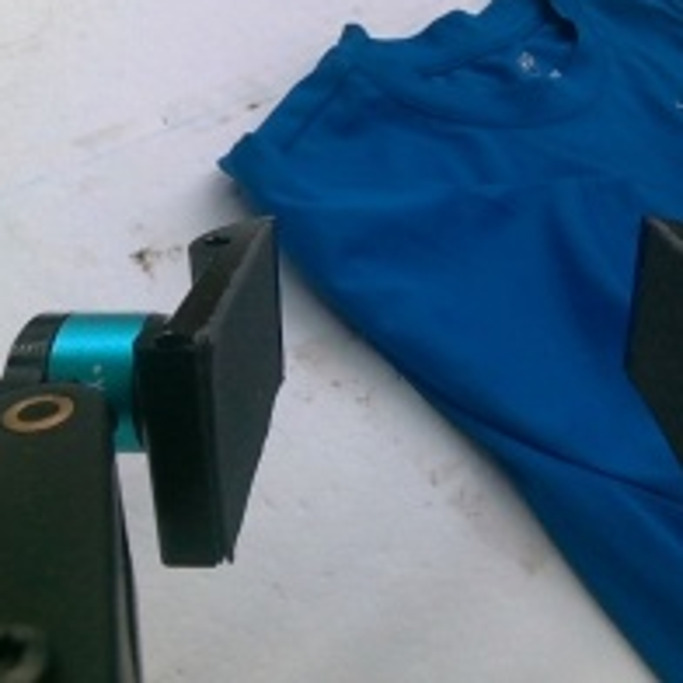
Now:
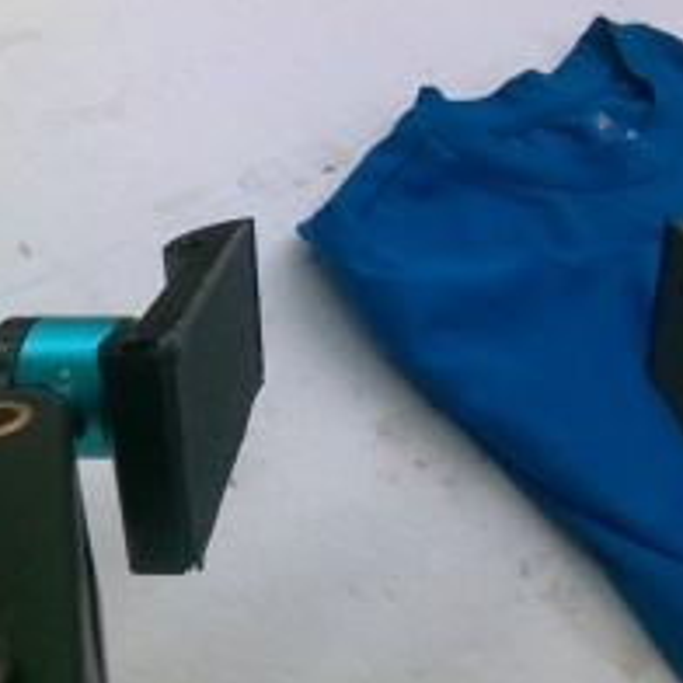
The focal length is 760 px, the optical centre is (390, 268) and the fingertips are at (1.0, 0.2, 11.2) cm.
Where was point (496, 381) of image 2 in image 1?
[410, 305]
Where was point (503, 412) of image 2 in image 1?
[416, 335]
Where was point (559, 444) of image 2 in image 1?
[468, 362]
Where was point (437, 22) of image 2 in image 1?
out of view
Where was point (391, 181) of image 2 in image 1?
[314, 118]
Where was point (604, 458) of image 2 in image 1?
[512, 375]
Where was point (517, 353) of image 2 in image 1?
[432, 280]
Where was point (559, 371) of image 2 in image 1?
[473, 296]
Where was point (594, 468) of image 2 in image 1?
[501, 384]
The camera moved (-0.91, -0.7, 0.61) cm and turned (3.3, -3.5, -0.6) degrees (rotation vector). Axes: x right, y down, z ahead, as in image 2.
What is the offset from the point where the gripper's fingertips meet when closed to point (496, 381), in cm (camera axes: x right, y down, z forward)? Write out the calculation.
Same point in image 1: (410, 305)
Lens distortion: small
With the camera's turn undone = (410, 305) rotated by (-3.3, 3.5, 0.6) degrees = (456, 350)
Shift in x = 456 − 496 = -40 px
Pixels from centre = 456 − 390 = 66 px
Depth = (focal length × move right − pixels from centre × move ahead) / shift = (760 × (-0.91) − 66 × 0.61) / (-40) = (-691.6 − 40.26) / (-40) = -731.86 / (-40) = 18.3 cm
Right of the camera = (x − centre x) × depth / focal length = (496 − 390) × 18.3 / 760 = 2.6 cm
Down from the camera = (y − centre y) × depth / focal length = (381 − 268) × 18.3 / 760 = 2.7 cm
From the fingertips = (right, down, depth) − fingertips = (2.6, 2.7, 18.3) − (1.0, 0.2, 11.2) = (1.6, 2.5, 7.1) cm
Would closing now pinch that exact spot? no
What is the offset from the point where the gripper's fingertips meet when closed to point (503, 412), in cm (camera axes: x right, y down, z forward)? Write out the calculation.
Same point in image 1: (416, 335)
Lens distortion: small
With the camera's turn undone = (416, 335) rotated by (-3.3, 3.5, 0.6) degrees = (462, 380)
Shift in x = 462 − 503 = -41 px
Pixels from centre = 462 − 390 = 72 px
Depth = (focal length × move right − pixels from centre × move ahead) / shift = (760 × (-0.91) − 72 × 0.61) / (-41) = (-691.6 − 43.92) / (-41) = -735.52 / (-41) = 17.9 cm
Right of the camera = (x − centre x) × depth / focal length = (503 − 390) × 17.9 / 760 = 2.7 cm
Down from the camera = (y − centre y) × depth / focal length = (412 − 268) × 17.9 / 760 = 3.4 cm
From the fingertips = (right, down, depth) − fingertips = (2.7, 3.4, 17.9) − (1.0, 0.2, 11.2) = (1.7, 3.2, 6.7) cm
Would closing now pinch that exact spot? no
